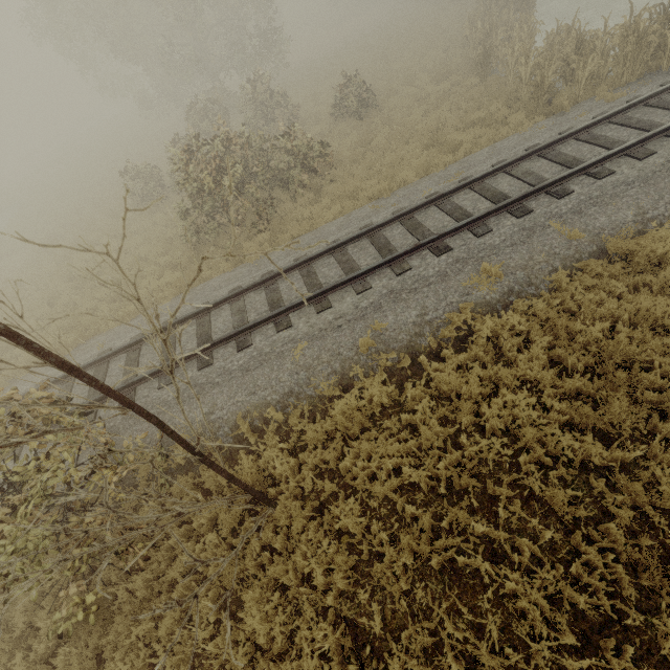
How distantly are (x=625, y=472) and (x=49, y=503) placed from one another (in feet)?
29.3

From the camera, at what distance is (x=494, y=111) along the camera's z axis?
1227cm

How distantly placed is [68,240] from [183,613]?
2019cm

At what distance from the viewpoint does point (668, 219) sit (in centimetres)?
684

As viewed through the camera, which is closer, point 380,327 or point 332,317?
point 380,327

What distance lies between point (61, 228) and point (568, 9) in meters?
31.4

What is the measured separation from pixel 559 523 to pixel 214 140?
41.6 ft

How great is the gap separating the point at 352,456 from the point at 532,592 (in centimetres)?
298

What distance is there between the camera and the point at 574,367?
5.90 meters

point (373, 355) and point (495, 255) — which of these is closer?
point (373, 355)

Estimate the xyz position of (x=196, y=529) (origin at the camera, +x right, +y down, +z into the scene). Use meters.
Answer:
(-2.48, 3.47, 5.99)

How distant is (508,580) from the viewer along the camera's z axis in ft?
14.6

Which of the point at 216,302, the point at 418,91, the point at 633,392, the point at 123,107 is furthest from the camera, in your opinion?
the point at 123,107

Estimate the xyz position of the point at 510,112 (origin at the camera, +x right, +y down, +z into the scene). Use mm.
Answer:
(5979, -7585, 11422)

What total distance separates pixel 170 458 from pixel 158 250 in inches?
377

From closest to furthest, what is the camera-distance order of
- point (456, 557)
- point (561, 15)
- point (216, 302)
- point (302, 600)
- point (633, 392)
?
point (456, 557) < point (302, 600) < point (633, 392) < point (216, 302) < point (561, 15)

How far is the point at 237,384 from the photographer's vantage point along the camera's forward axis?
294 inches

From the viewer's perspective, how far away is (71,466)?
5.21 meters

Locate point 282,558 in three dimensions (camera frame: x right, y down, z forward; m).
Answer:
(-0.82, 3.47, 5.20)

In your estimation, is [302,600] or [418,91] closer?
[302,600]

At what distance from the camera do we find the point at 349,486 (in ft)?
19.2

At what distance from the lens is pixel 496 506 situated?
5.01 meters

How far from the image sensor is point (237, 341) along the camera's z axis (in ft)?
26.4
